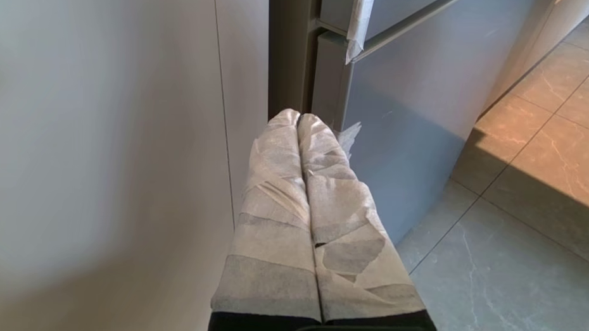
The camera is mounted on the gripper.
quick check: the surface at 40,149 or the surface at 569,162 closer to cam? surface at 40,149
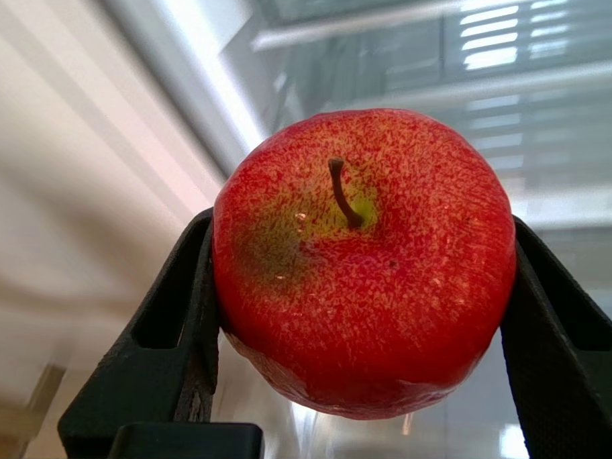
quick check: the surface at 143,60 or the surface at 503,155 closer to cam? surface at 143,60
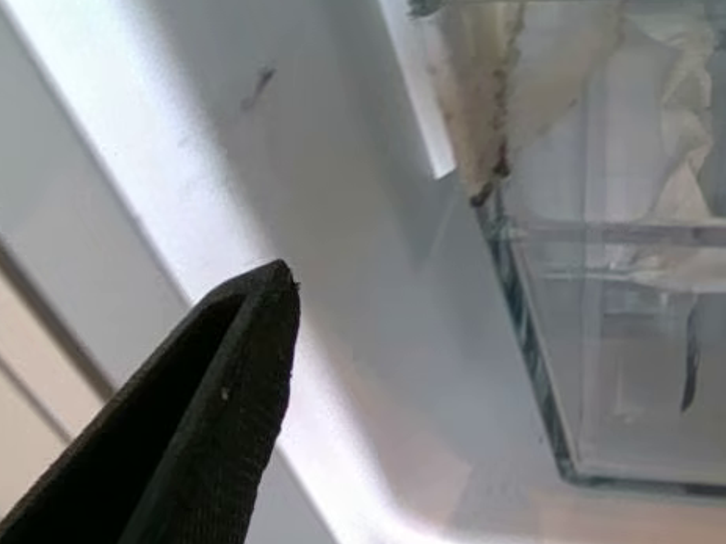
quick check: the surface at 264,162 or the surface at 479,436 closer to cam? surface at 264,162
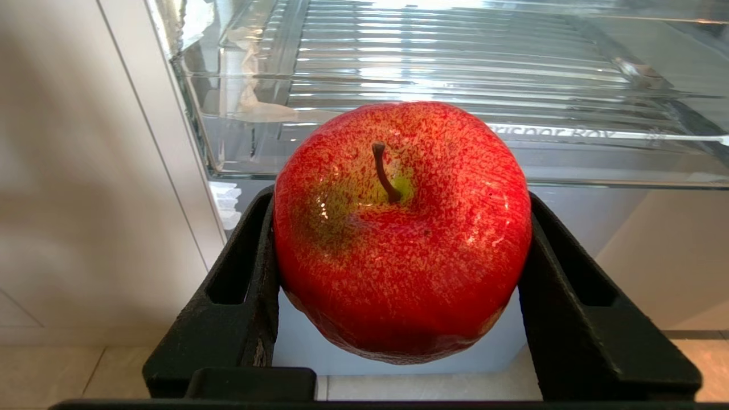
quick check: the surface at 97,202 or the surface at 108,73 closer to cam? surface at 108,73
